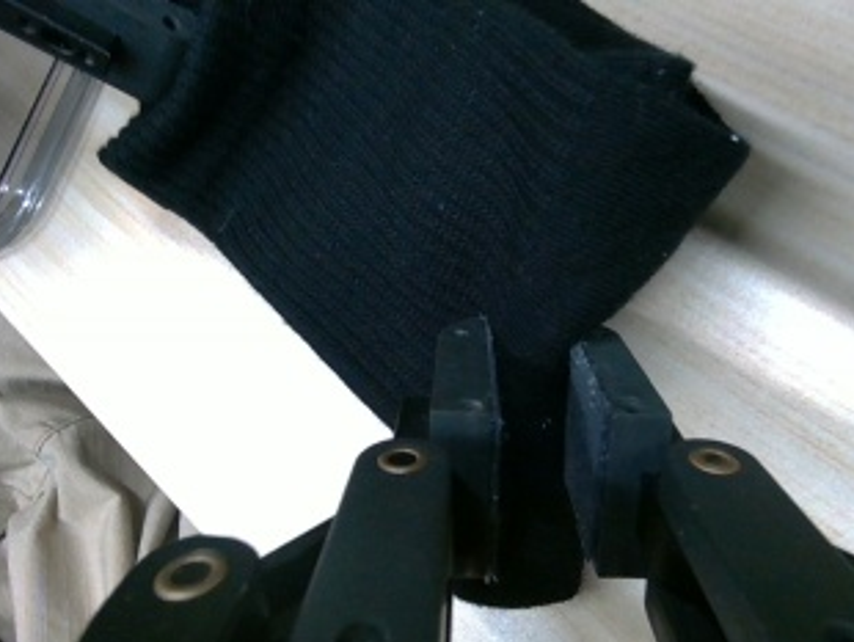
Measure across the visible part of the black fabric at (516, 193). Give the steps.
Actual size ~ 7.3 cm
Opposite edges: (323, 353), (680, 58)
Size in the image = sqrt((680 - 323)**2 + (353 - 58)**2) = 463 px
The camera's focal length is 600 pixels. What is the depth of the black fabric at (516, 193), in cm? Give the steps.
Distance = focal length * actual size / size in the image = 600 * 7.3 / 463 = 9.5 cm
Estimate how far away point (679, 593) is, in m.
0.06
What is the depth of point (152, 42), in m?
0.11
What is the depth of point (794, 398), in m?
0.10
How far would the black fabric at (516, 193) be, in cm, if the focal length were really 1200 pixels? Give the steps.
Distance = focal length * actual size / size in the image = 1200 * 7.3 / 463 = 18.9 cm
